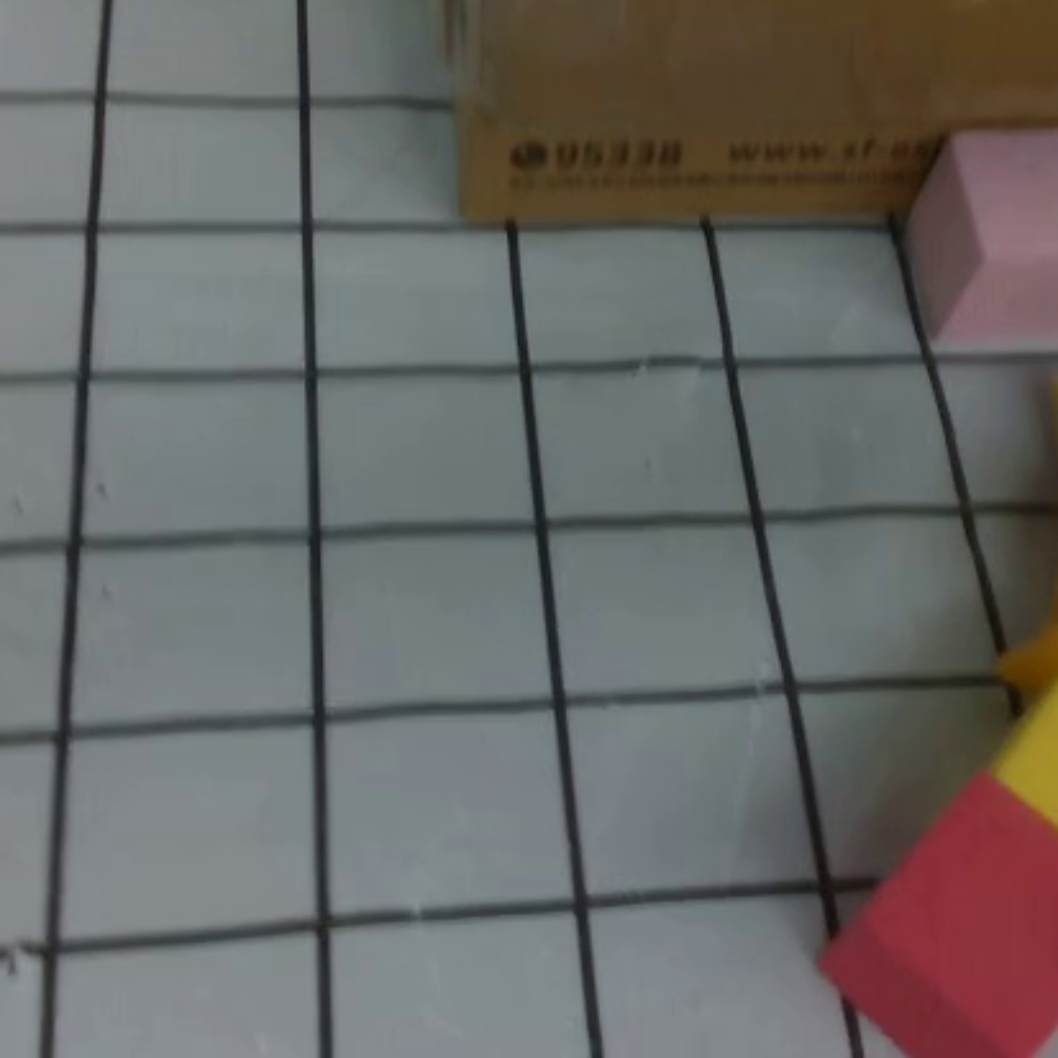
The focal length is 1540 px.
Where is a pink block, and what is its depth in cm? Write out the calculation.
Location: (1020, 231)
Endpoints: (1017, 132), (1023, 337)
Size in the image = sqrt((1023 - 1017)^2 + (337 - 132)^2) = 205 px
Physical size: about 5.0 cm
Depth = focal length * physical size / size in the image = 1540 * 5.0 / 205 = 37.6 cm
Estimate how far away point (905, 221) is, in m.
0.40
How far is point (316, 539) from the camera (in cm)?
34.2
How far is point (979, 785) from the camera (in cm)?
29.1
